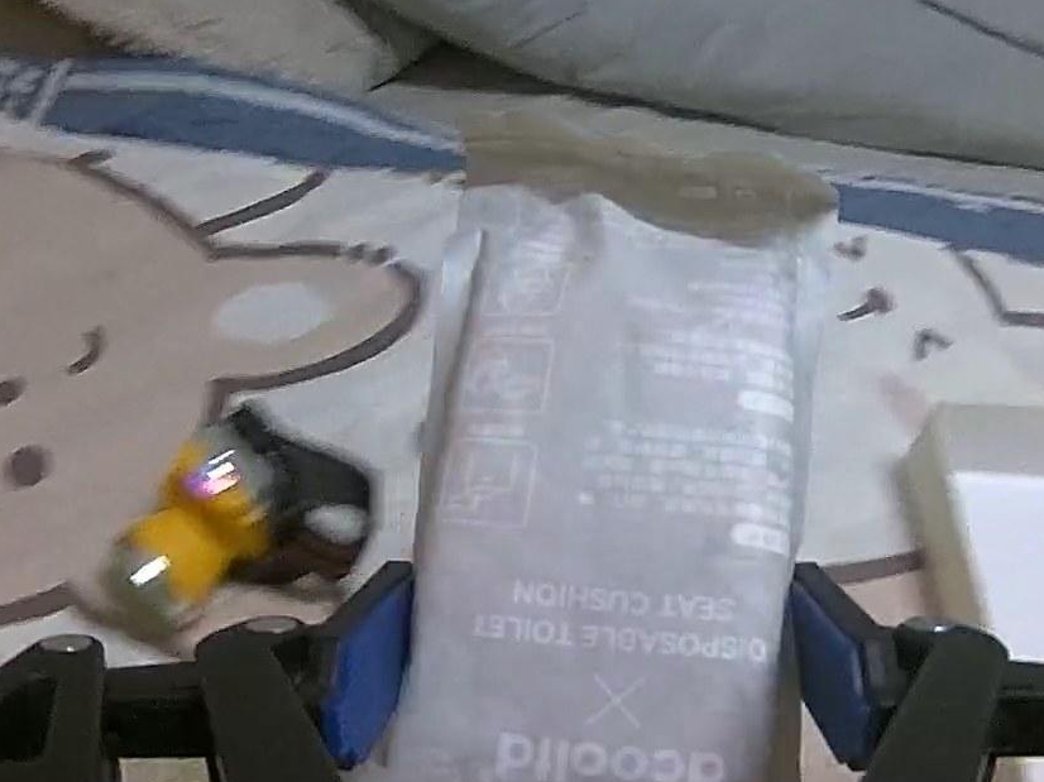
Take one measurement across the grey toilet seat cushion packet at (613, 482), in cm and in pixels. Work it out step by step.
True span ~ 5.5 cm
Edge pixels: (424, 472), (802, 493)
Span in pixels = sqrt((802 - 424)**2 + (493 - 472)**2) = 379 px
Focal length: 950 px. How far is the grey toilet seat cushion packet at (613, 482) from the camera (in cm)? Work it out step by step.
Depth = focal length * true span / span in pixels = 950 * 5.5 / 379 = 13.8 cm
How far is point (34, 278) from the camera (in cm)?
48.5
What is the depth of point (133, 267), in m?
0.52
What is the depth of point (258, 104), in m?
0.60
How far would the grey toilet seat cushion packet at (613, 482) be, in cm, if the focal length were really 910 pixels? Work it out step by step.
Depth = focal length * true span / span in pixels = 910 * 5.5 / 379 = 13.2 cm
